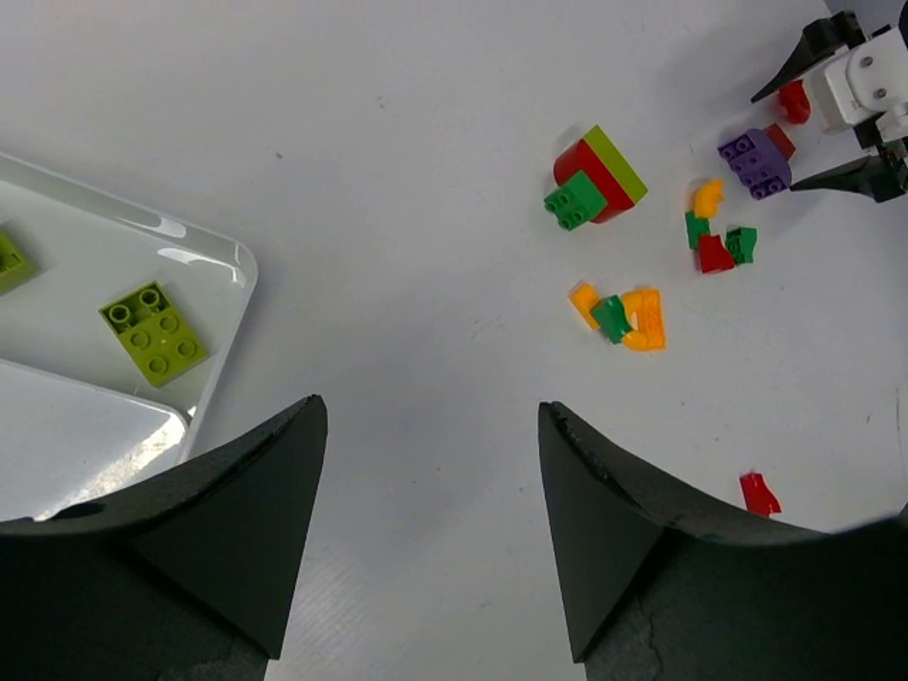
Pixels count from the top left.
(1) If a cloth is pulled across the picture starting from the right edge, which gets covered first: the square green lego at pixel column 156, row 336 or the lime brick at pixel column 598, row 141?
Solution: the lime brick
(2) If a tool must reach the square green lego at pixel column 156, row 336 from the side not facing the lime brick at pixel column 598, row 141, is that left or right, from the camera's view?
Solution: left
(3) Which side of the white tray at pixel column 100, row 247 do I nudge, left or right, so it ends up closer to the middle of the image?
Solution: left
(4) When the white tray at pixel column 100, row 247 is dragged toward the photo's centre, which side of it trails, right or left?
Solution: left
